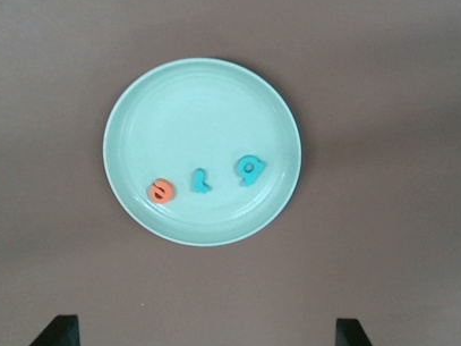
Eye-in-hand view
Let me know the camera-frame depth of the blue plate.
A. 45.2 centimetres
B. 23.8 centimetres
A.
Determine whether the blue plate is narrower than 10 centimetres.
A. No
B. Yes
A.
